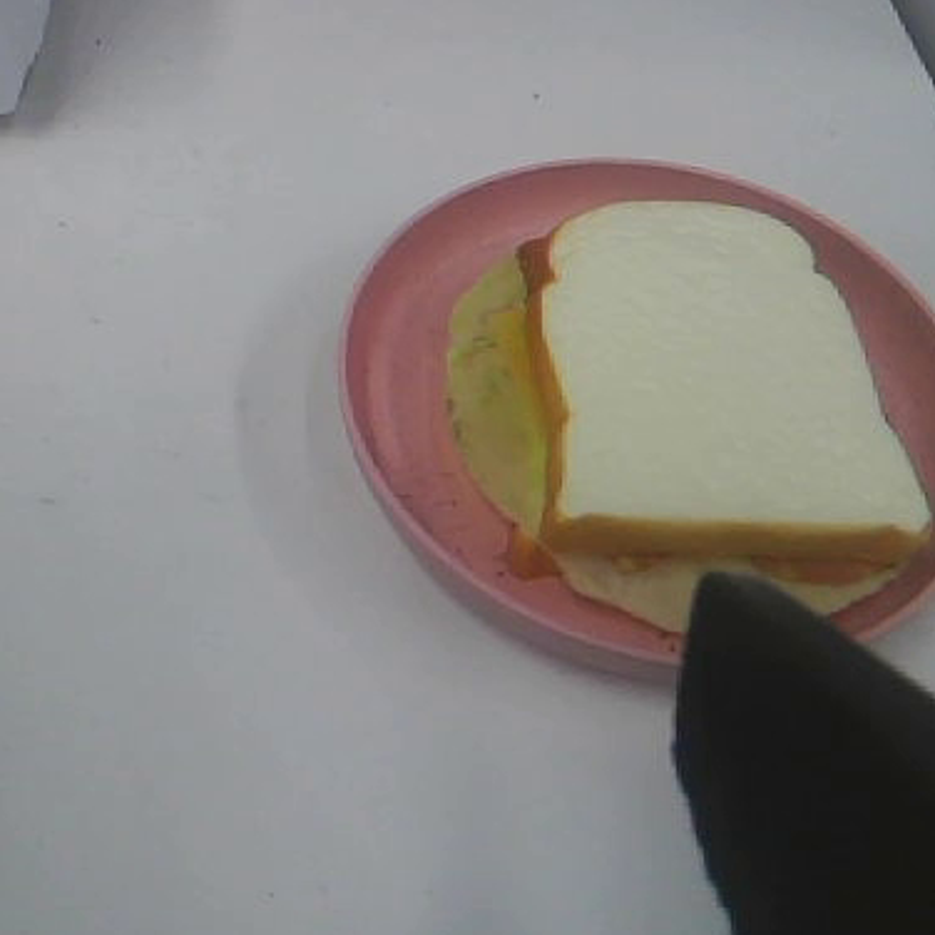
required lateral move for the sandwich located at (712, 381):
right
